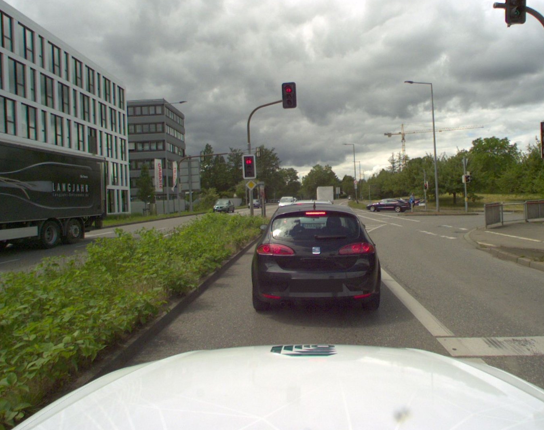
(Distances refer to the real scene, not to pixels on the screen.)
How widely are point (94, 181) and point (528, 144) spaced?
48.3 m

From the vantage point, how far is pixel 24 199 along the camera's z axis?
12659 mm

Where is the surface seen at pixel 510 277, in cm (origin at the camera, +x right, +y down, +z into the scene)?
(443, 114, 700)

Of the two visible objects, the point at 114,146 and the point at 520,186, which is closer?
the point at 520,186

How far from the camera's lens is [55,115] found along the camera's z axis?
132ft

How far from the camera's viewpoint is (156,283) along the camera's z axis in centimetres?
593

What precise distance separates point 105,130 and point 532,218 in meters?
47.4

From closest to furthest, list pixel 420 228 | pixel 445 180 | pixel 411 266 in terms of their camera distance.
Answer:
pixel 411 266 → pixel 420 228 → pixel 445 180

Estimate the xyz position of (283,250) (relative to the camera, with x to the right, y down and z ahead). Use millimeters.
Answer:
(170, 438, 5018)

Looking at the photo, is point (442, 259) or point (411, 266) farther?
point (442, 259)

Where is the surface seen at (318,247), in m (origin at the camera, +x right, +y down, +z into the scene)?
(0.60, 0.39, 4.88)

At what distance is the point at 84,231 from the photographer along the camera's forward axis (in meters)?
15.9

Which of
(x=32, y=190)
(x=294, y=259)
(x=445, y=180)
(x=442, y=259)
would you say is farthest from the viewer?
(x=445, y=180)

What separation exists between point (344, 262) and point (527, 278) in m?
4.25

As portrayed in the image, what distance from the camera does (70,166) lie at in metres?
14.9

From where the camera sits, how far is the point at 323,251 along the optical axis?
4.89 metres

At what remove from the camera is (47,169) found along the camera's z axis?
45.3 feet

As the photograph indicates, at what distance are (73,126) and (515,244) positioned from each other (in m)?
44.0

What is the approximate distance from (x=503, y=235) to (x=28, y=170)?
1613cm

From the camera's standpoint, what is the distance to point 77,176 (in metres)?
15.4

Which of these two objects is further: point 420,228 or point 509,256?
point 420,228

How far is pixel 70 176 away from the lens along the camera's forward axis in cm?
1488

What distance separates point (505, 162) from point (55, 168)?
62.9 m
